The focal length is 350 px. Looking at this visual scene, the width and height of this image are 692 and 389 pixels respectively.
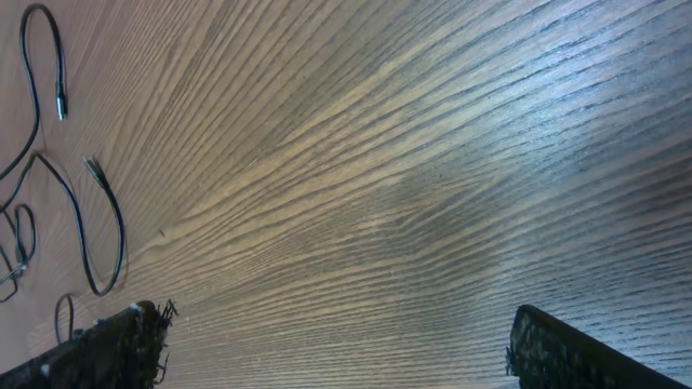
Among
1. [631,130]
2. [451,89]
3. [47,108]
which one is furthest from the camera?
[47,108]

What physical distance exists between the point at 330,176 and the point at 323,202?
1.7cm

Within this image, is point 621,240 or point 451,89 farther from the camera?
point 451,89

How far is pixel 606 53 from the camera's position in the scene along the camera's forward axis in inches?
4.99

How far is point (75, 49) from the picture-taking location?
0.379 metres

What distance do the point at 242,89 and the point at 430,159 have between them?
0.141 m

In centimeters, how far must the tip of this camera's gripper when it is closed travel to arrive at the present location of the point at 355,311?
12.5

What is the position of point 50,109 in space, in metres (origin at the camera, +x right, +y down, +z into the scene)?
(-0.379, -0.108, 0.450)

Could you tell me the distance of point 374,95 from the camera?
18.3 centimetres

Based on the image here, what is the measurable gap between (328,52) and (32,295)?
2.572 feet

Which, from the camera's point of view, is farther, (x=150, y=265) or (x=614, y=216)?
(x=150, y=265)

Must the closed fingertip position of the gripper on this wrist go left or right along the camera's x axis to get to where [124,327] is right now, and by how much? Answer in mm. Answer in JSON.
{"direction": "left", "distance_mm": 47}

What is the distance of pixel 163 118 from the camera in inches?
11.81

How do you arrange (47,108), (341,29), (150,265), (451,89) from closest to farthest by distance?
(451,89) < (341,29) < (150,265) < (47,108)

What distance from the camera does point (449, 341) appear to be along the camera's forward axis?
0.593 feet

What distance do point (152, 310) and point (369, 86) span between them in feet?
0.467

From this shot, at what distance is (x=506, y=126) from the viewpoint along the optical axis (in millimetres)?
150

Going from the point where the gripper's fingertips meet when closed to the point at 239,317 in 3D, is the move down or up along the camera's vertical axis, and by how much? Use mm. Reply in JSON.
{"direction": "down", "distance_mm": 66}

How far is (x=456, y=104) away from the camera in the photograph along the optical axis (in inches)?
6.29

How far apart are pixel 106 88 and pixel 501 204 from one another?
0.383 meters

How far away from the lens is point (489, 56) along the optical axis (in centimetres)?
14.9

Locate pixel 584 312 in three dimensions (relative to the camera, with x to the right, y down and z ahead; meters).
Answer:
(0.100, 0.050, 0.144)

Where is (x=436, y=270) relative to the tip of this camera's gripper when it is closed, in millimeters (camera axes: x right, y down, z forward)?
(48, 5, 84)

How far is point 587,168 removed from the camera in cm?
13.5

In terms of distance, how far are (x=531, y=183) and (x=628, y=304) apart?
58mm

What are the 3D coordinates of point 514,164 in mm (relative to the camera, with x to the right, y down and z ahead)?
(74, -12, 150)

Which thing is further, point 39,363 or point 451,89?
point 451,89
